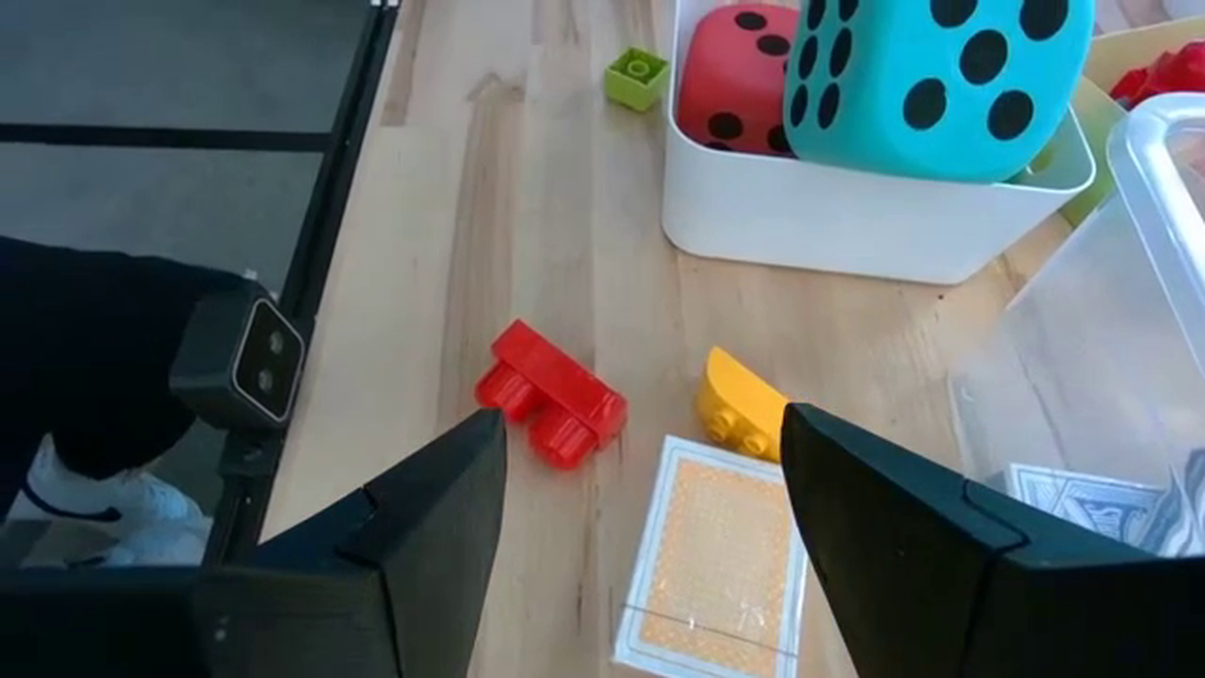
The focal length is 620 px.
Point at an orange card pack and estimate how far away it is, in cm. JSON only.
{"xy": [714, 554], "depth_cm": 24.2}
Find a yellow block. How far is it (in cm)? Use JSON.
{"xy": [739, 400], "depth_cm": 26.2}
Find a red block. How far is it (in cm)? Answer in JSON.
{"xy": [550, 394], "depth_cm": 25.8}
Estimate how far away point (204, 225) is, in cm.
136.3
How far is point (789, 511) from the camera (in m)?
0.252
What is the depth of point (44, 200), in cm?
138.2
